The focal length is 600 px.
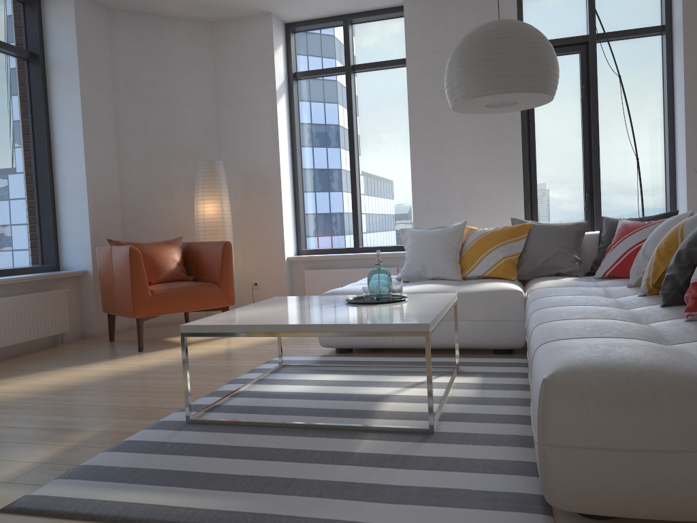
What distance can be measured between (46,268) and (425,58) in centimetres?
385

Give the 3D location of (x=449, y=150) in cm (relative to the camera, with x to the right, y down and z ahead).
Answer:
(92, -102, 552)

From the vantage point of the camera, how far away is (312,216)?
6405 millimetres

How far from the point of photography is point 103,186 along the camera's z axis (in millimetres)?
5454

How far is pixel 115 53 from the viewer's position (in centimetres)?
564

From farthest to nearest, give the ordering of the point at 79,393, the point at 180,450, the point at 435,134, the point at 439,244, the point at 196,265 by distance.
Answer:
1. the point at 435,134
2. the point at 196,265
3. the point at 439,244
4. the point at 79,393
5. the point at 180,450

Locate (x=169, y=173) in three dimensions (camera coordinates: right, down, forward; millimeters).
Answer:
(-1747, -855, 5903)

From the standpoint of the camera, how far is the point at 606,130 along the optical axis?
558 cm

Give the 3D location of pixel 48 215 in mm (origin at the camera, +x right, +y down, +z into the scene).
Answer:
(-2635, -404, 5306)

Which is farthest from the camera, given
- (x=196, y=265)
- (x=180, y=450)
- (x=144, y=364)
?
(x=196, y=265)

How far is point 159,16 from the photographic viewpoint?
5.83 metres

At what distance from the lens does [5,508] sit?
1.87 m

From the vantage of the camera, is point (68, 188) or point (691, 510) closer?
point (691, 510)

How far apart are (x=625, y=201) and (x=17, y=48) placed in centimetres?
551

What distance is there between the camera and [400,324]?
236cm

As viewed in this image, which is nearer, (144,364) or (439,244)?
(144,364)

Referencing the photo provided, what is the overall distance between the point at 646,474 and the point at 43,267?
16.4ft

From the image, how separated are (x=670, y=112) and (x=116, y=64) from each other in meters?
5.05

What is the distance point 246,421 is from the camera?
2.57 metres

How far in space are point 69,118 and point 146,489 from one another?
424 cm

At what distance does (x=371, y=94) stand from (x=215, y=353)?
323 cm

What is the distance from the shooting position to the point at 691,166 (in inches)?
197
